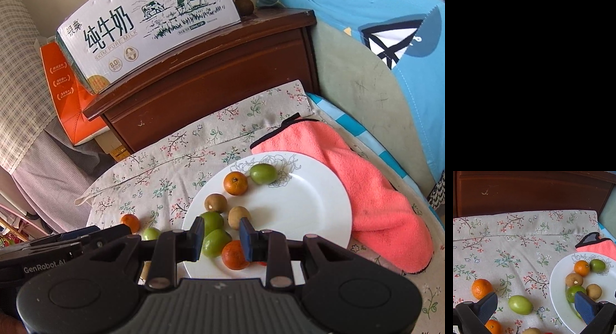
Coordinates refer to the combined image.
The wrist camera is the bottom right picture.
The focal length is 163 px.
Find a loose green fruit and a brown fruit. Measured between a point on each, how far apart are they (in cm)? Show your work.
Loose green fruit: pixel (520, 304), depth ≈ 22.2 cm
Brown fruit: pixel (532, 333), depth ≈ 19.3 cm
Offset across the image ≈ 3.6 cm
Depth offset = 22.2 - 19.3 = 2.9 cm
Distance = sqrt(offset across the image^2 + depth offset^2) = sqrt(3.6^2 + 2.9^2) = 4.6 cm
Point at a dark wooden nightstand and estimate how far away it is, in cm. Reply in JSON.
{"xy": [527, 187], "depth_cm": 34.7}
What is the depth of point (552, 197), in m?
0.392
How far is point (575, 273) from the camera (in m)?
0.276
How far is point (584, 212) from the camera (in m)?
0.449
